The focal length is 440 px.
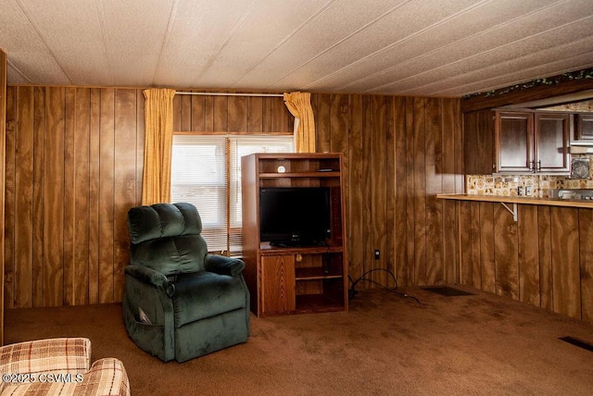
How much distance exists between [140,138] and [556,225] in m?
4.26

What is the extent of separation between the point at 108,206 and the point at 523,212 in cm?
434

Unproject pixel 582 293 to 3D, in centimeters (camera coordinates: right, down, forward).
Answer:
(255, 86, 394)

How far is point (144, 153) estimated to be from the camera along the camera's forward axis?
15.3 feet

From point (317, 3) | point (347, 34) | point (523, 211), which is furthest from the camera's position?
point (523, 211)

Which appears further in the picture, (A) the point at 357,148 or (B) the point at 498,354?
(A) the point at 357,148

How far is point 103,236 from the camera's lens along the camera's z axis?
4652mm

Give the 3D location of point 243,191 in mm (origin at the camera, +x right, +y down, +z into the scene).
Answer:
(-563, -73, 4660)

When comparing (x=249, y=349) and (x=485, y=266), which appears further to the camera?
(x=485, y=266)

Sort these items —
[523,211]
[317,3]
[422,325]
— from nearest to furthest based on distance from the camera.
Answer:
[317,3] < [422,325] < [523,211]

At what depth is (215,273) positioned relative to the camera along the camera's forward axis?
379 centimetres

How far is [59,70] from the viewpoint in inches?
157

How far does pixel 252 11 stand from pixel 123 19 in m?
0.84

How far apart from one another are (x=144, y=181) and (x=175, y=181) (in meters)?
0.34

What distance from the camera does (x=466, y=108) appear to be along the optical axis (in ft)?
17.9

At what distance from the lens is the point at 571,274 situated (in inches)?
159

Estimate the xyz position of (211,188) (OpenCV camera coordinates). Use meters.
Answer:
(-0.94, -0.11, 4.86)

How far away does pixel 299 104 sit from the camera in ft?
16.2

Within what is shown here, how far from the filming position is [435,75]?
434cm

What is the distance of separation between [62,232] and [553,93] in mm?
5195

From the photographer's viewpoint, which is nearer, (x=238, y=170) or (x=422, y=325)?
(x=422, y=325)

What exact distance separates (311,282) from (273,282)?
0.78 m

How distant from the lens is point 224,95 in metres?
4.90
